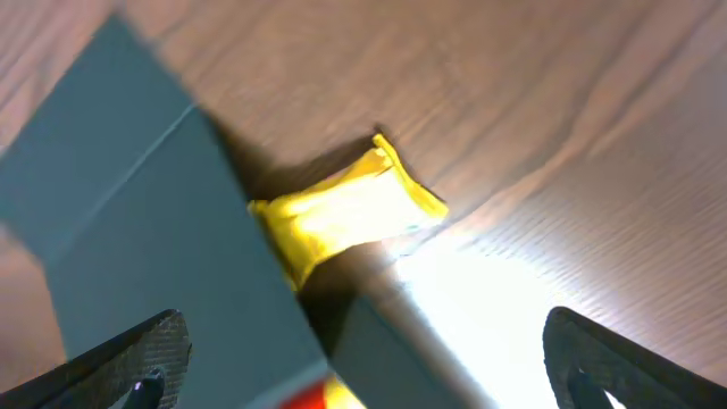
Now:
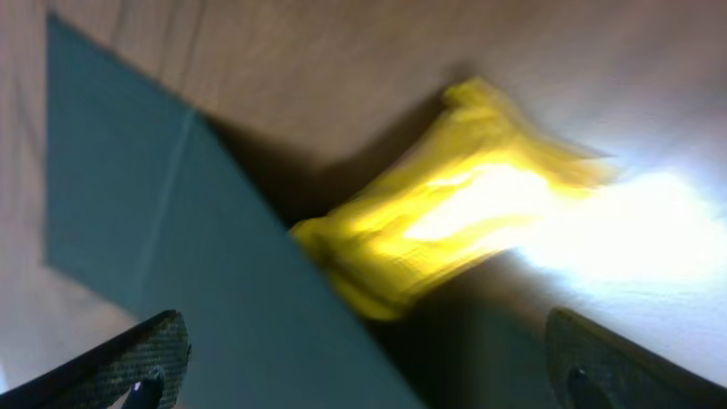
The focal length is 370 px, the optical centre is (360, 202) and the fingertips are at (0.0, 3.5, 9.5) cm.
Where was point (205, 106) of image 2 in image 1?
[207, 103]
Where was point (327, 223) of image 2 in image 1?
[272, 205]
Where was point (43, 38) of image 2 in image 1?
[98, 24]
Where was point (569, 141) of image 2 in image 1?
[426, 187]
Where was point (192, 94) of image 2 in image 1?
[201, 92]
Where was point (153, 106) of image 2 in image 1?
[167, 92]
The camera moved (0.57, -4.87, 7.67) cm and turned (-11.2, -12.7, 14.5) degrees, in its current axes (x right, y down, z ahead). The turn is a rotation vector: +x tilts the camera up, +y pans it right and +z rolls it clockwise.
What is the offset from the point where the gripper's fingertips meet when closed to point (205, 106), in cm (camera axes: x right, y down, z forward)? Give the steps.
In image 1: (207, 103)
Lens distortion: small
With the camera's turn undone = (207, 103) rotated by (11.2, 12.7, -14.5) degrees = (261, 63)
Shift in x = 261 − 205 = 56 px
Pixels from centre = 261 − 360 = -99 px
Depth = (focal length × move right − pixels from centre × move ahead) ÷ shift = (370 × 0.57 − (-99) × 7.67) ÷ 56 = (210.9 − (-759.33)) ÷ 56 = 970.23 ÷ 56 = 17.3 cm
Right of the camera = (x − centre x) × depth ÷ focal length = (205 − 360) × 17.3 ÷ 370 = -7.2 cm
Down from the camera = (y − centre y) × depth ÷ focal length = (106 − 202) × 17.3 ÷ 370 = -4.5 cm
Offset = (right, down, depth) − fingertips = (-7.2, -4.5, 17.3) − (0.0, 3.5, 9.5) = (-7.2, -8.0, 7.8) cm
Would closing now pinch that exact spot? no
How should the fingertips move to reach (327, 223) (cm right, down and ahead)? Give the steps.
In image 1: (272, 205)
Lens distortion: small
With the camera's turn undone = (272, 205) rotated by (11.2, 12.7, -14.5) degrees = (349, 145)
Shift in y = 145 − 223 = -78 px
Pixels from centre = 145 − 202 = -57 px
Depth = (focal length × move down − pixels from centre × move ahead) ÷ shift = (370 × (-4.87) − (-57) × 7.67) ÷ (-78) = (-1801.9 − (-437.19)) ÷ (-78) = -1364.71 ÷ (-78) = 17.5 cm
Right of the camera = (x − centre x) × depth ÷ focal length = (327 − 360) × 17.5 ÷ 370 = -1.6 cm
Down from the camera = (y − centre y) × depth ÷ focal length = (223 − 202) × 17.5 ÷ 370 = 1.0 cm
Offset = (right, down, depth) − fingertips = (-1.6, 1.0, 17.5) − (0.0, 3.5, 9.5) = (-1.6, -2.5, 8.0) cm
Would closing now pinch that exact spot? no
